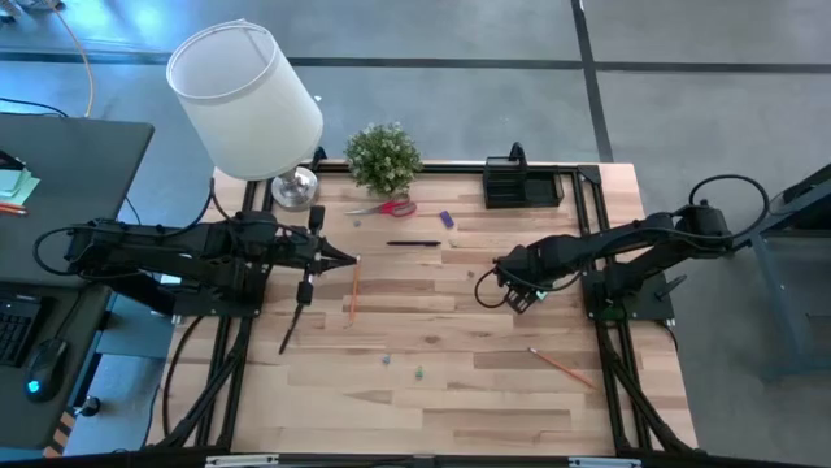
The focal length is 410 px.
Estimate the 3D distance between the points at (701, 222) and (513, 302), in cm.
39.0
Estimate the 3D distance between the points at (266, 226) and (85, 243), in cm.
35.5
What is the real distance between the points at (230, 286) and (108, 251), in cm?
23.6
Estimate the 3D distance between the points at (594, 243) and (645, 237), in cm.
8.3
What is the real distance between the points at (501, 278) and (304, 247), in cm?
39.3
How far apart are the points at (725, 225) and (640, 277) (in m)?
0.21
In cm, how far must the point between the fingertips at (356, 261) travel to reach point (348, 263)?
1.8
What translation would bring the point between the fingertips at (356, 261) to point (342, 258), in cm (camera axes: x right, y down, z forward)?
-2.6, -0.8, -1.1
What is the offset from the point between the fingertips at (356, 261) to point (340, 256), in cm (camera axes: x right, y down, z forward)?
-2.8, -1.1, -1.7
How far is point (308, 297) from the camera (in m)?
0.75
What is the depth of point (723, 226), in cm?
67.1
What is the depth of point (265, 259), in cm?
75.7
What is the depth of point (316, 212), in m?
0.79
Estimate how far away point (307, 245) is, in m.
0.72
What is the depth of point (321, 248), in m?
0.79
